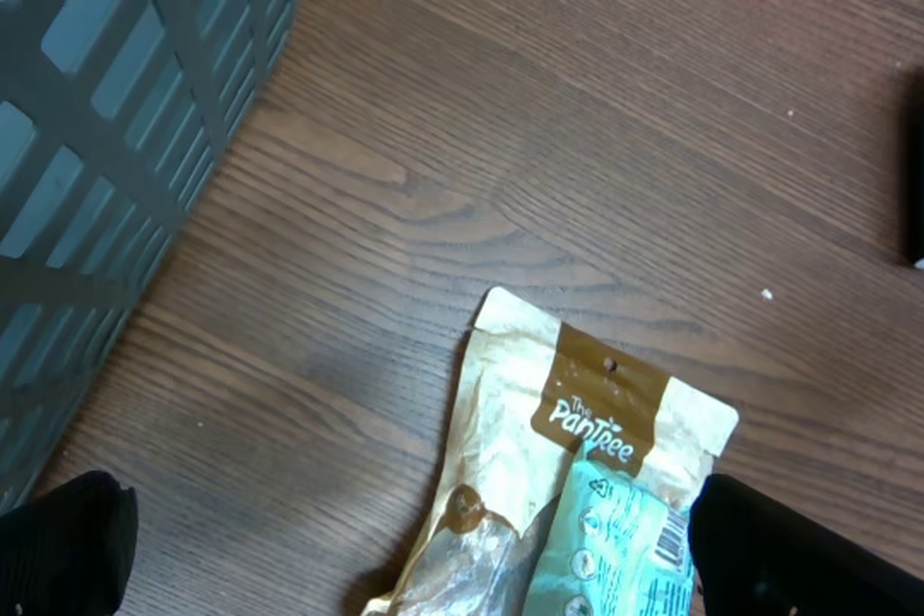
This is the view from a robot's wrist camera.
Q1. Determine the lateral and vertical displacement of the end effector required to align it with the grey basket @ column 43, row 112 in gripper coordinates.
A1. 7.1cm to the left; 5.9cm up.

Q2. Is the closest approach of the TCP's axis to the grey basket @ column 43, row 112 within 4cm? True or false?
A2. False.

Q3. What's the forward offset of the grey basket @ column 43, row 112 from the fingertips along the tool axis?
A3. Around 4.8cm.

